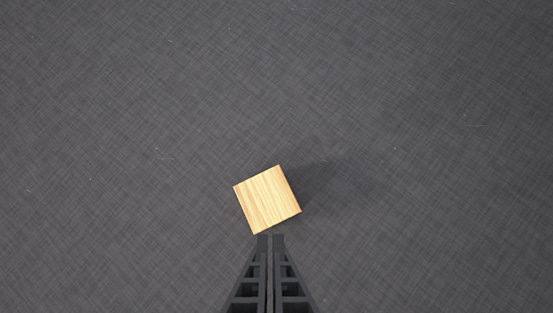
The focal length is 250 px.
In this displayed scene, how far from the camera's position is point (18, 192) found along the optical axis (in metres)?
0.254

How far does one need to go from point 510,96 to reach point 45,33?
49.9 centimetres

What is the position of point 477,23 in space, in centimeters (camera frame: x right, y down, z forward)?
(20.2, -13.4, 25.1)

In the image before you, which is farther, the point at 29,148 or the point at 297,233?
the point at 29,148

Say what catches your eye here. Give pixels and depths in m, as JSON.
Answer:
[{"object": "cube", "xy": [267, 199], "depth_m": 0.193}]

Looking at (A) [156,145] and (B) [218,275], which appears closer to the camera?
(B) [218,275]

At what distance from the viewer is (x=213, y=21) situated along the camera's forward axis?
275mm

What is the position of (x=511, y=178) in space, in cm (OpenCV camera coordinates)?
(20.8, 1.9, 22.0)

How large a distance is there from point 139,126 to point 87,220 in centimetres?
10.3

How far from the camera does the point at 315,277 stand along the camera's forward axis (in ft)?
0.713

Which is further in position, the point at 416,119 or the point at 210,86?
the point at 210,86

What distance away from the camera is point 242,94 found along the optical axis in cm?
25.5

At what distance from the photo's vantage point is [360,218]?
8.80 inches

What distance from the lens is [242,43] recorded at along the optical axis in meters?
0.267

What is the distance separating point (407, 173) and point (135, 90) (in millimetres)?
287

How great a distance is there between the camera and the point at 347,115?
0.243 metres

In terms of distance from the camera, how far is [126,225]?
0.783ft

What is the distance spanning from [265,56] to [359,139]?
0.130 metres
